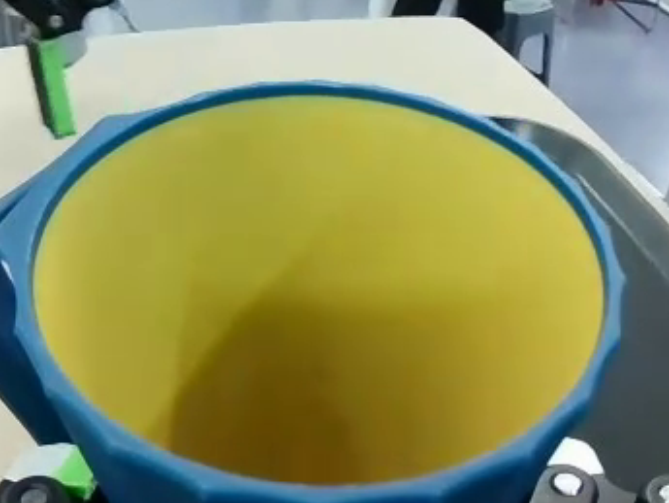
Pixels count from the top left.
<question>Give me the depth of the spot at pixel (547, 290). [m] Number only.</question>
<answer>0.104</answer>
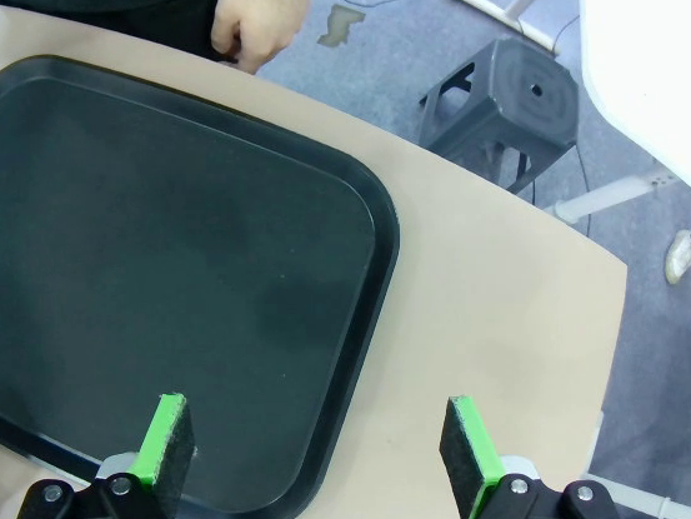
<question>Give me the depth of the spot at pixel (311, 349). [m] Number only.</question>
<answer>0.288</answer>
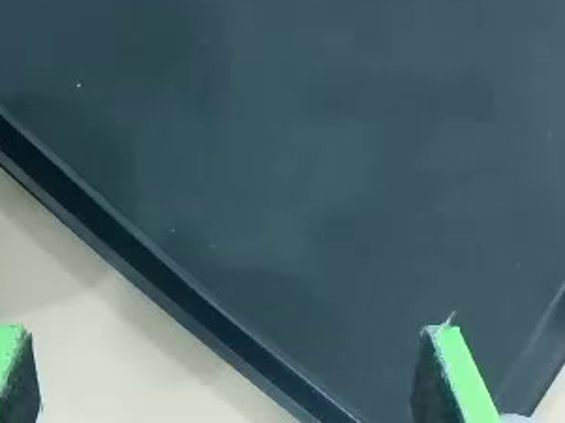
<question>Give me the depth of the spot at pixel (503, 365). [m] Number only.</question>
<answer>0.294</answer>
